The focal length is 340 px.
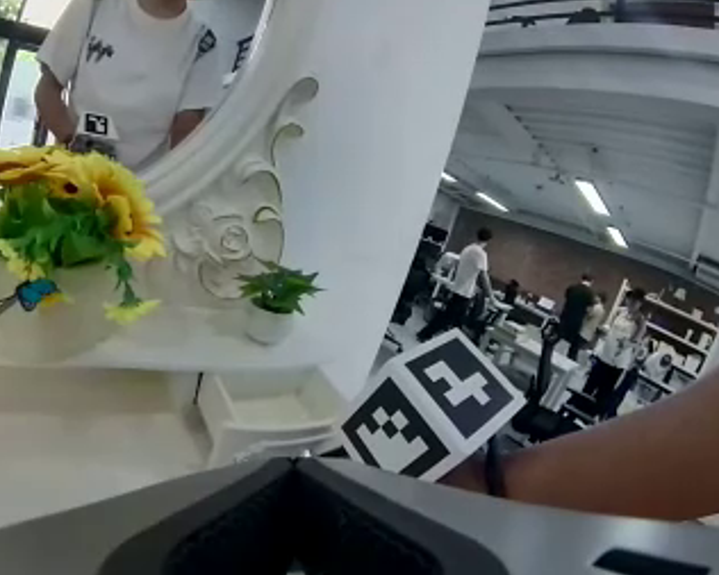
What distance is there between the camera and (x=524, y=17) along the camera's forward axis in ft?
8.29

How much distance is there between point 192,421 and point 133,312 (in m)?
0.20

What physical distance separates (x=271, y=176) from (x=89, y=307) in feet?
0.86

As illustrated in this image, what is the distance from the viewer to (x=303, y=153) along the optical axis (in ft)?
1.47

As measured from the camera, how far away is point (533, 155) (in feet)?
12.95

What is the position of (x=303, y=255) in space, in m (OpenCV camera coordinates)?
(-0.085, -0.049, 0.519)

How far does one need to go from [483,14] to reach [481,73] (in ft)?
7.92

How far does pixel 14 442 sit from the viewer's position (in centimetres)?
19.4

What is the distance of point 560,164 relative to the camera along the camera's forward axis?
398.1 cm

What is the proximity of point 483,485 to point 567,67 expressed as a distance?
9.592 ft

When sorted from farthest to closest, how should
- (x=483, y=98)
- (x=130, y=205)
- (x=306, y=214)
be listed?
(x=483, y=98) → (x=306, y=214) → (x=130, y=205)

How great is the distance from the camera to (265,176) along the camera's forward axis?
1.310 feet

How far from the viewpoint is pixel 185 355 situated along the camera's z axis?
297 millimetres

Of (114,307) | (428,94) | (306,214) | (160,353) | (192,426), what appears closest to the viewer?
(114,307)

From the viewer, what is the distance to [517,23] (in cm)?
258.2

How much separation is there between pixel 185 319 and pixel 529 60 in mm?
3030

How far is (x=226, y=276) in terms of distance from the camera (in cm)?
40.8

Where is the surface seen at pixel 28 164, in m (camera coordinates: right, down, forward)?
(-0.239, -0.093, 0.173)

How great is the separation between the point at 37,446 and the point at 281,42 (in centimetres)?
49.7

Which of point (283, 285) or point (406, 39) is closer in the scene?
point (283, 285)

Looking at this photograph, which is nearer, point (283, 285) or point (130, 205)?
point (130, 205)

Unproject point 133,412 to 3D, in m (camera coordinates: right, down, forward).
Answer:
(-0.238, 0.138, 0.305)
